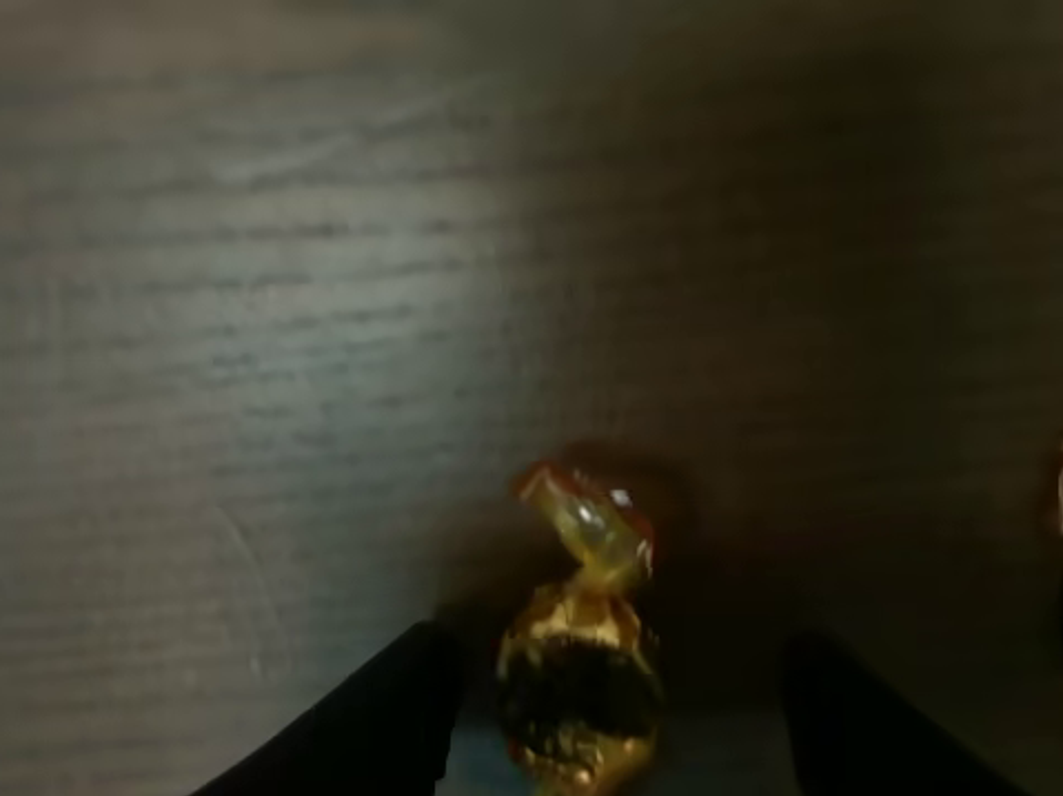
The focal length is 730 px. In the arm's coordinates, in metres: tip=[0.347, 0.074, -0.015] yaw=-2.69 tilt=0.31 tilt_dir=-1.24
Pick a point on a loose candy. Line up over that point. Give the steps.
Loose candy: pixel (578, 666)
Spot straight below the gripper: (630, 628)
Gap right in the picture: about -0.006 m
Gap up in the picture: about 0.003 m
Picture right, in the arm's axes = (cos(yaw), sin(yaw)) = (cos(-2.69), sin(-2.69)) = (-0.900, -0.436)
Picture up, in the arm's axes = (-sin(yaw), cos(yaw)) = (0.436, -0.900)
Move = gap right * picture right + gap up * picture up = -0.006 * (-0.900, -0.436) + 0.003 * (0.436, -0.900) = (0.007, 0.000) m
Target = tip + move = (0.347, 0.074) + (0.007, 0.000) = (0.354, 0.074) m
Length of the move = sqrt(0.007^2 + 0.000^2) = 0.007 m
Lined up before the move (within 0.02 m)? 0.007 < 0.02, so yes
